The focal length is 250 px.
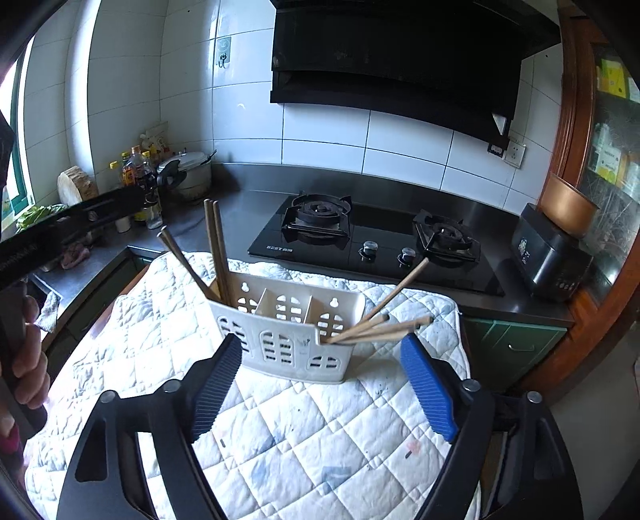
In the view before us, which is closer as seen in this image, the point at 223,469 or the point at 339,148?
the point at 223,469

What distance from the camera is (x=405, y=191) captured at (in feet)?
2.943

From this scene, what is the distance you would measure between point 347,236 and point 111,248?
2.643 feet

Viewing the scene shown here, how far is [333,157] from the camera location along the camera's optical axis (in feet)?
2.939

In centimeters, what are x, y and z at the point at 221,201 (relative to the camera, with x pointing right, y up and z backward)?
(-39.1, 28.6, -90.5)

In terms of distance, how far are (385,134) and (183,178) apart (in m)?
0.782

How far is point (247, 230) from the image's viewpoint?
732mm

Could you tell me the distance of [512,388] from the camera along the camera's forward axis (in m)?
0.747

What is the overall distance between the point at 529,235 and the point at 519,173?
378 mm

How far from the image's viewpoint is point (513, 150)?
678mm

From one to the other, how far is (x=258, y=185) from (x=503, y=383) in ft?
4.384

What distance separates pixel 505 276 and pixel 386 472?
0.710m

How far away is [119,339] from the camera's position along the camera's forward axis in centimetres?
35.3

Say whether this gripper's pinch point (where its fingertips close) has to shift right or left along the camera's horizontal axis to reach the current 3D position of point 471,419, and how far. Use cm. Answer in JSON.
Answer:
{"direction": "right", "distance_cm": 5.0}

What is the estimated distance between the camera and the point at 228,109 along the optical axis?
81.8 centimetres

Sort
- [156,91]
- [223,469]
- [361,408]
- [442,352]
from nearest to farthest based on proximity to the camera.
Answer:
[223,469], [361,408], [442,352], [156,91]

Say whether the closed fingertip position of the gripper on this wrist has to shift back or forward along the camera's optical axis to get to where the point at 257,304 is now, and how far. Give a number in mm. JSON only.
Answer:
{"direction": "forward", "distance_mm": 213}

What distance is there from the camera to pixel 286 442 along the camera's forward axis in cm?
27.3

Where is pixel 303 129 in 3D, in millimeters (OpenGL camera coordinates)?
(-61, 558, -842)

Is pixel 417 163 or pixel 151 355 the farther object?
pixel 417 163

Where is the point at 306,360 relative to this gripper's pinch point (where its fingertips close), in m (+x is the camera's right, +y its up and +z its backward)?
(-0.018, -0.080, -0.184)

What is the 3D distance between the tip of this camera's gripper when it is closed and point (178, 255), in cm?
20.4

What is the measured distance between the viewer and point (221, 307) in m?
0.273

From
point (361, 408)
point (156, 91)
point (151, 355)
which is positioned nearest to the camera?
point (361, 408)

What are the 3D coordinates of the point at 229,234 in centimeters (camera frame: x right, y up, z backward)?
(-27.4, 11.6, -71.1)

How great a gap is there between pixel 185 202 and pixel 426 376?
1036mm

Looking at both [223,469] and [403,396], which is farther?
[403,396]
